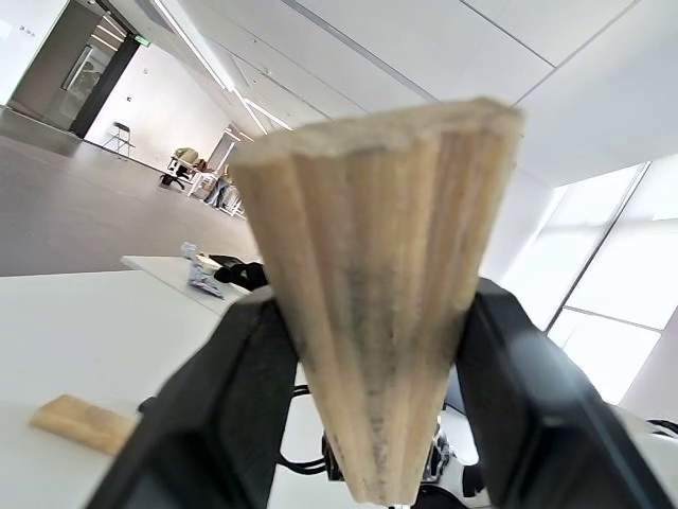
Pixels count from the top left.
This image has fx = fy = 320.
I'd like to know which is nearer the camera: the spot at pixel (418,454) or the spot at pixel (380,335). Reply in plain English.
The spot at pixel (380,335) is nearer the lens.
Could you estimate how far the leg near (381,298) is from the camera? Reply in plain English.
Its depth is about 2.6 in.
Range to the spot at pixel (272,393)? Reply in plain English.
The camera is 2.7 in from the spot at pixel (272,393).
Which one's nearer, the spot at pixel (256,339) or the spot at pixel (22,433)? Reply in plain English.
The spot at pixel (256,339) is in front.
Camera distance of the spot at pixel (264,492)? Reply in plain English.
Depth: 2.7 in.
